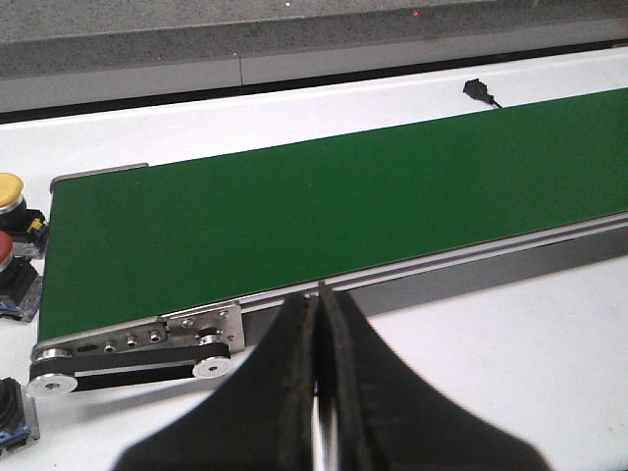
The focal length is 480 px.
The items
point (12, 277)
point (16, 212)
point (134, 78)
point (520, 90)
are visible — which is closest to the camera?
point (12, 277)

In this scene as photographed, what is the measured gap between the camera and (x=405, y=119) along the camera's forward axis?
22.70 inches

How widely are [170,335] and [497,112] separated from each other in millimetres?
363

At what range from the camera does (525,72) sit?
650 millimetres

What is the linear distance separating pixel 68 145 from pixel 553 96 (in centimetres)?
58.3

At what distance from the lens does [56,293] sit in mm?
328

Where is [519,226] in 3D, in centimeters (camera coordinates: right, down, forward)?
(16.0, 1.0, 37.9)

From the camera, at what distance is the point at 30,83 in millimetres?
535

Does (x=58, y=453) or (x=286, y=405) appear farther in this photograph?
(x=58, y=453)

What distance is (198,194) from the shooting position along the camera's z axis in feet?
1.295

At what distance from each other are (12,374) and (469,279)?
1.190 ft

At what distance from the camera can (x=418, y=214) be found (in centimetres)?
38.5

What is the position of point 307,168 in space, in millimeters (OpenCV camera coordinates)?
(-6, -40, 418)

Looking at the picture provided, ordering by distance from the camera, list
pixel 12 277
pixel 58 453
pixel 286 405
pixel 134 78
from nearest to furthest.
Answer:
1. pixel 286 405
2. pixel 58 453
3. pixel 12 277
4. pixel 134 78

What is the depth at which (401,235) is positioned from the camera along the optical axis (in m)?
0.371

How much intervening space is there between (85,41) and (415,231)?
15.64 inches

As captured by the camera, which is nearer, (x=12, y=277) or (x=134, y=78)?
(x=12, y=277)

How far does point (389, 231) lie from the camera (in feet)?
1.225

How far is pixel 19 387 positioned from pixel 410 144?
35.9 cm

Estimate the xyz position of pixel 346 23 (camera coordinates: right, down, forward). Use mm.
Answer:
(37, -222, 562)

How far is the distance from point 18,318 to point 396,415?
414 millimetres

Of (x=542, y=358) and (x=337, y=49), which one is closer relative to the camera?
(x=542, y=358)

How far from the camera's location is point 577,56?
0.681 metres
